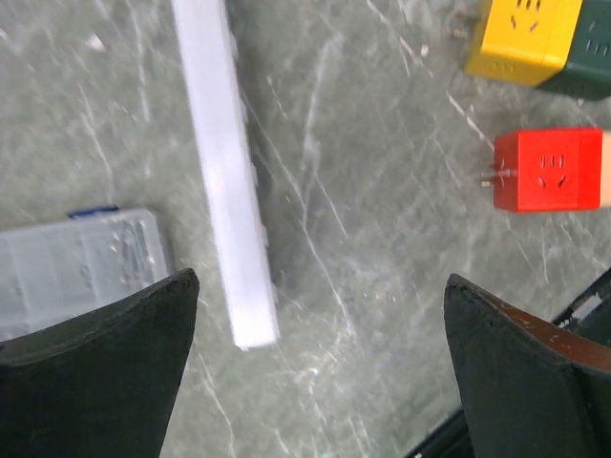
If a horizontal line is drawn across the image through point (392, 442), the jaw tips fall above it.
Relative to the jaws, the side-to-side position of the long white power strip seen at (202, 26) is 0.077 meters left.
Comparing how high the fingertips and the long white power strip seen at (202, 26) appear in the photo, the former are lower.
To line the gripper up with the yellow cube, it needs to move 0.132 meters right.
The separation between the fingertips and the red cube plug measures 0.221 meters.
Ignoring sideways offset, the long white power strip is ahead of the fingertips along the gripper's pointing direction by 0.172 meters.
